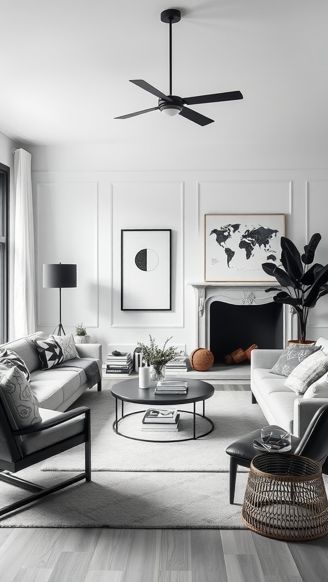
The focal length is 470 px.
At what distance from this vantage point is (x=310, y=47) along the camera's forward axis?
3.57 m

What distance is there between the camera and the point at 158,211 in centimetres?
645

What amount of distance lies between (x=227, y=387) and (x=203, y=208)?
94.7 inches

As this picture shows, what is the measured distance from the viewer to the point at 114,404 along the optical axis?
191 inches

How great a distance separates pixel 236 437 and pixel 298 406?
39.2 inches

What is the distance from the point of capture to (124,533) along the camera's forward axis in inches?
97.8

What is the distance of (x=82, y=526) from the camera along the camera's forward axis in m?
2.54

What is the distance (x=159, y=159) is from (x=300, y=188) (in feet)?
6.36

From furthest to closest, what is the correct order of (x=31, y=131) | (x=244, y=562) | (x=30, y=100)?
(x=31, y=131) → (x=30, y=100) → (x=244, y=562)

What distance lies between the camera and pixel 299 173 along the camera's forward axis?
20.9 feet

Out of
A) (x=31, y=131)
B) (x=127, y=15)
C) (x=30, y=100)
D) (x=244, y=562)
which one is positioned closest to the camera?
(x=244, y=562)

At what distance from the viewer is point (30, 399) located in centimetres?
272

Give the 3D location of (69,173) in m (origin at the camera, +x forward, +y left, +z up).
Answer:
(6.48, 1.30, 1.62)

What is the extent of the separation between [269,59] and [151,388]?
2.87 meters

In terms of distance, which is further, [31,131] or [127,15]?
[31,131]

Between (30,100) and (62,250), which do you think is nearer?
(30,100)

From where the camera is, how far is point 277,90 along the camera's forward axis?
175 inches

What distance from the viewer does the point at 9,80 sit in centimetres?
423

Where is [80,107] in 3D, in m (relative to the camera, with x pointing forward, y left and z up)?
(4.96, 0.88, 1.92)

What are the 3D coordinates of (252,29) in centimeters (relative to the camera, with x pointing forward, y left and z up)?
(331, -62, 183)

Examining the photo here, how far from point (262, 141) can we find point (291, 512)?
4.85 m

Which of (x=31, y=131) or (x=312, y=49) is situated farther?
(x=31, y=131)

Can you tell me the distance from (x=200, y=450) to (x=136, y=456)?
50cm
